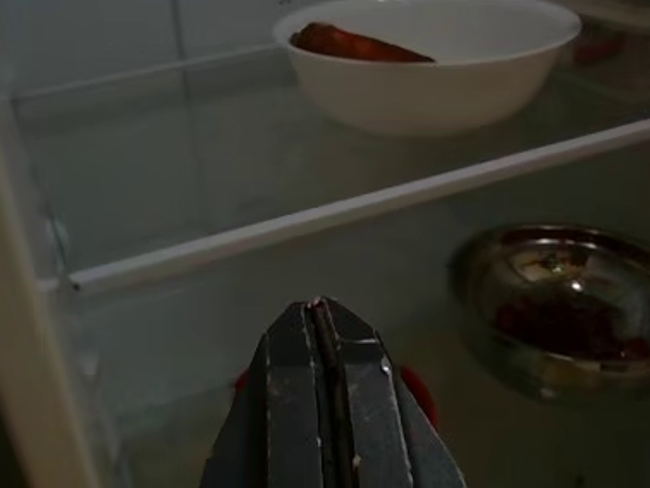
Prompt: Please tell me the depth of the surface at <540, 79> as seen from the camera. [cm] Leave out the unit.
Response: 32.3

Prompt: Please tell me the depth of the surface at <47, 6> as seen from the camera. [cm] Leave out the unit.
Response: 40.3

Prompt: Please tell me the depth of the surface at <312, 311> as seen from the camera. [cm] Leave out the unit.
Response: 10.0

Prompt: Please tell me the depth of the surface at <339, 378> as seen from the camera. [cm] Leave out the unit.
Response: 8.2

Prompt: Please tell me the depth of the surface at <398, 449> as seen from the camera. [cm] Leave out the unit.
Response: 7.5

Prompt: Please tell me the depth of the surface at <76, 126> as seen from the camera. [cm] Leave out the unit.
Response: 43.8

